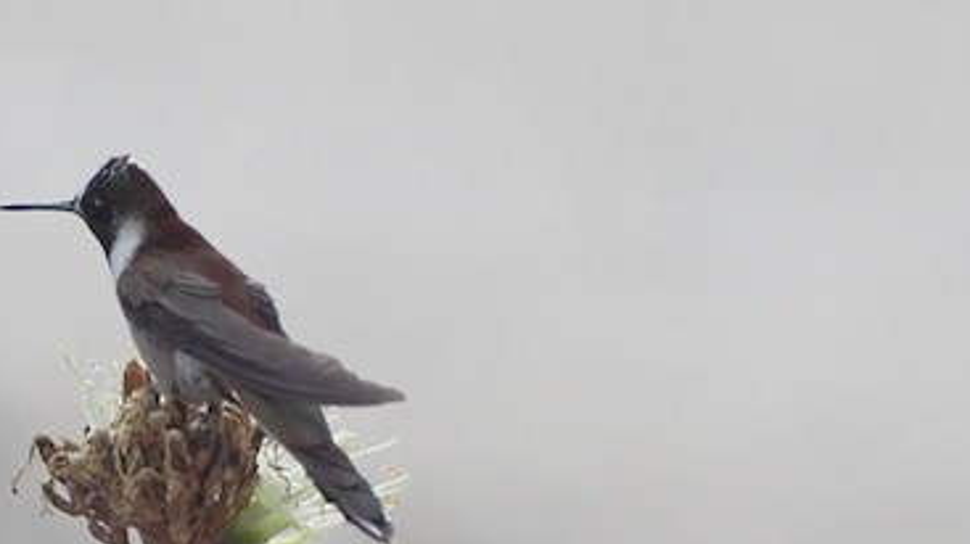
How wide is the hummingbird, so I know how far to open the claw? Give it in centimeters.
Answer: 3.3 cm
